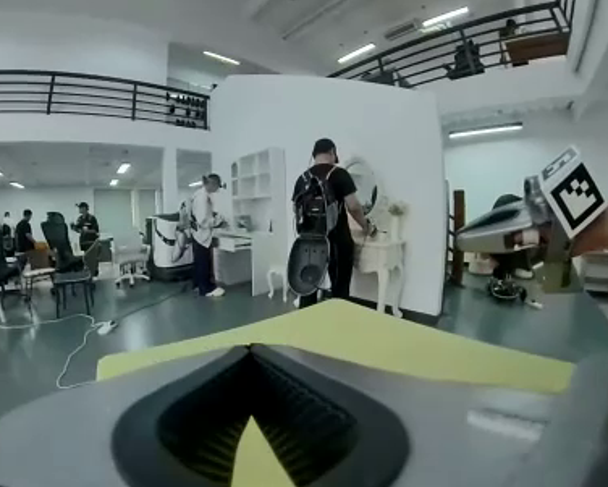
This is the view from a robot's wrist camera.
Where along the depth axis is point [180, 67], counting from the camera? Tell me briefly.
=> Along the camera's viewing axis, point [180, 67] is 187.0 in out.
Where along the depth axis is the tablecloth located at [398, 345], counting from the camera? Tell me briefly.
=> Along the camera's viewing axis, the tablecloth located at [398, 345] is 21.1 in out.
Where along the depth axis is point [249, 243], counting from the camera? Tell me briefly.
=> Along the camera's viewing axis, point [249, 243] is 112.6 in out.
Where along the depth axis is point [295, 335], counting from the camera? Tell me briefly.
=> Along the camera's viewing axis, point [295, 335] is 22.8 in out.
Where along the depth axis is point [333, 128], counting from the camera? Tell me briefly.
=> Along the camera's viewing axis, point [333, 128] is 103.1 in out.
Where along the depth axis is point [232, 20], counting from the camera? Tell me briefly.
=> Along the camera's viewing axis, point [232, 20] is 169.7 in out.
